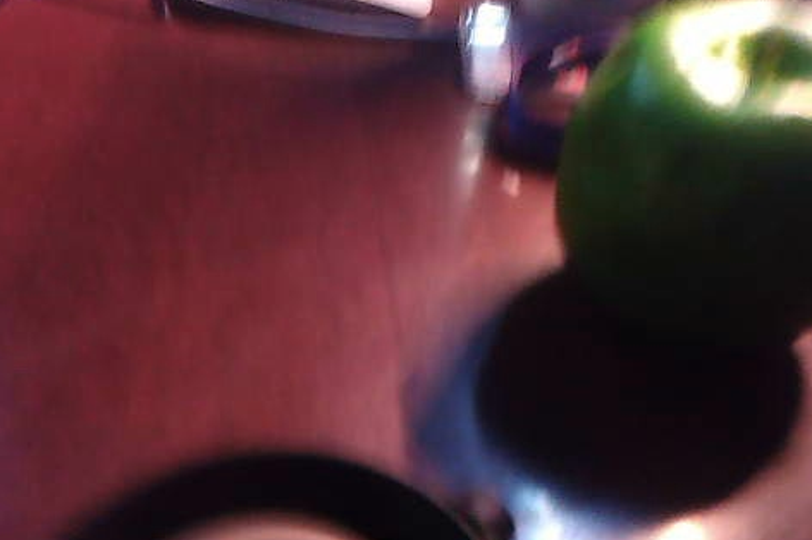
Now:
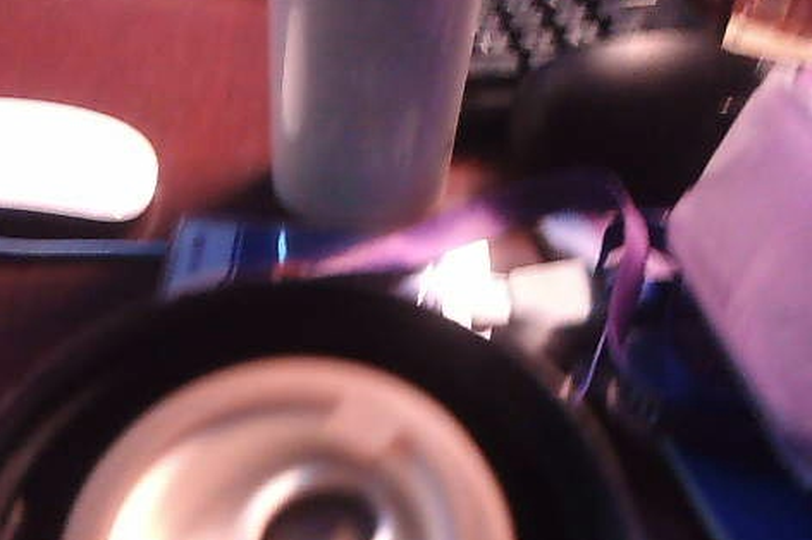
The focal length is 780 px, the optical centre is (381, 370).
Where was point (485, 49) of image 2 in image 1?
out of view
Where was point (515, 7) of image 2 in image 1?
out of view
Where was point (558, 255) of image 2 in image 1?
hidden
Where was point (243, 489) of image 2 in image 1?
moved
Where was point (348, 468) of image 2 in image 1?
moved
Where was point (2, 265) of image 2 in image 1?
[333, 39]
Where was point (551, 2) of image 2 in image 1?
out of view
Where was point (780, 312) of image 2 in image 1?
out of view
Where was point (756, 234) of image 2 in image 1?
out of view
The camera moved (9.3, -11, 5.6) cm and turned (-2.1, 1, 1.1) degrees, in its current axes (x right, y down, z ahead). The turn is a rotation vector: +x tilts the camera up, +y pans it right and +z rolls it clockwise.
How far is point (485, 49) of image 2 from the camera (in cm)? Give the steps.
In image 1: out of view, so can't triangulate
Depth by eye ≈ 32.2 cm
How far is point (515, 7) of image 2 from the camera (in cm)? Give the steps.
In image 1: out of view, so can't triangulate
Depth by eye ≈ 35.2 cm
